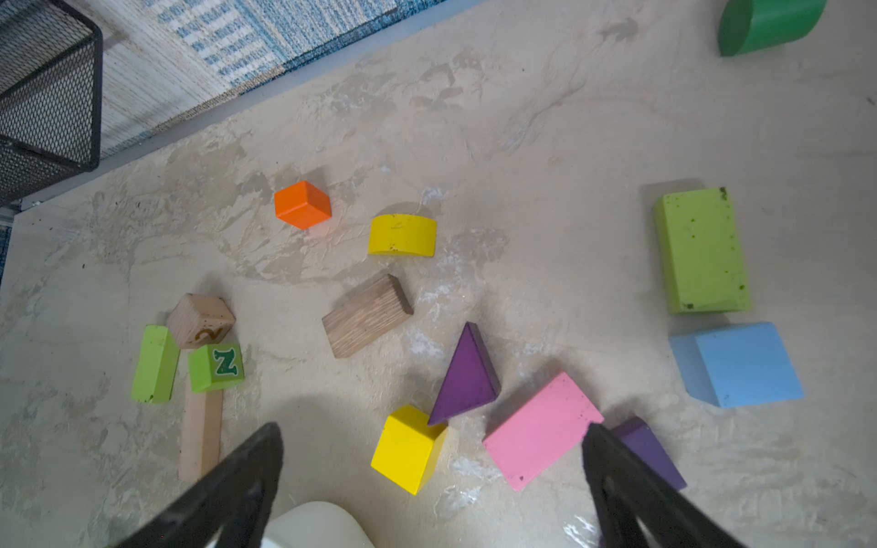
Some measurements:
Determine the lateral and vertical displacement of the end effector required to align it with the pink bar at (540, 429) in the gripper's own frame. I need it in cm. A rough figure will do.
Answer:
Right by 6 centimetres and down by 6 centimetres.
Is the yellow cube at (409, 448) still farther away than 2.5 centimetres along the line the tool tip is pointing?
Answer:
Yes.
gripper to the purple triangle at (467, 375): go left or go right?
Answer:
Right.
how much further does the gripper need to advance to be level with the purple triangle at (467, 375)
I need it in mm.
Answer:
67 millimetres.
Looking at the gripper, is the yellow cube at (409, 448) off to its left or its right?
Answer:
Left.
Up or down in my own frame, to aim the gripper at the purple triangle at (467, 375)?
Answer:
Down.
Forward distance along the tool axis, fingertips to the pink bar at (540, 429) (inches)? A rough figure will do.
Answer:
2 inches.
